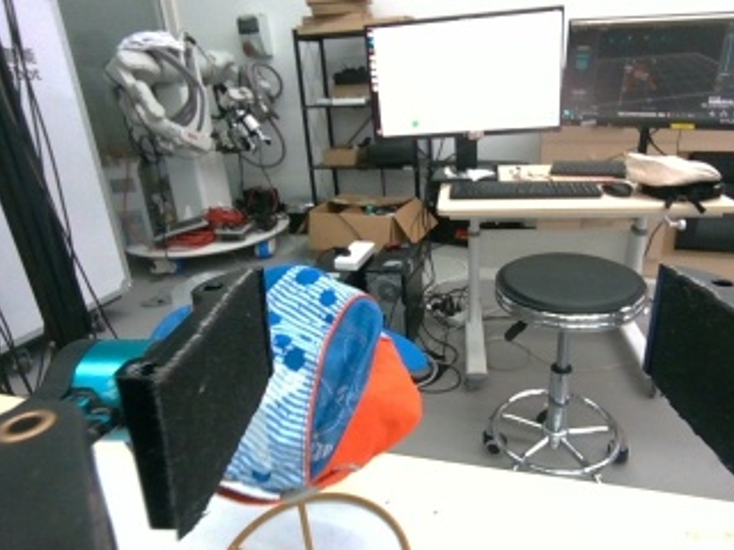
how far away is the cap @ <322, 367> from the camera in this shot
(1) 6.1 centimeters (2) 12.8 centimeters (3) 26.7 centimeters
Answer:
(3) 26.7 centimeters
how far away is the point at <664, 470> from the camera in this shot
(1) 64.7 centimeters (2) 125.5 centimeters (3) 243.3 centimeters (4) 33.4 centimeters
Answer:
(2) 125.5 centimeters
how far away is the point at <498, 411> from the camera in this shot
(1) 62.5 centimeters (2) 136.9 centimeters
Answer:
(2) 136.9 centimeters
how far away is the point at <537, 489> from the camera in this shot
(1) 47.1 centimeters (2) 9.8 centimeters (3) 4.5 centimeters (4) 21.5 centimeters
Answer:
(1) 47.1 centimeters
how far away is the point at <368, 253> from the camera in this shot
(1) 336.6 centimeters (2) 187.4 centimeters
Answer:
(2) 187.4 centimeters
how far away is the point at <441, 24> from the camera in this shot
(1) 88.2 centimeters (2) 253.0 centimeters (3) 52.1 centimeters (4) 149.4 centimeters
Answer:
(4) 149.4 centimeters
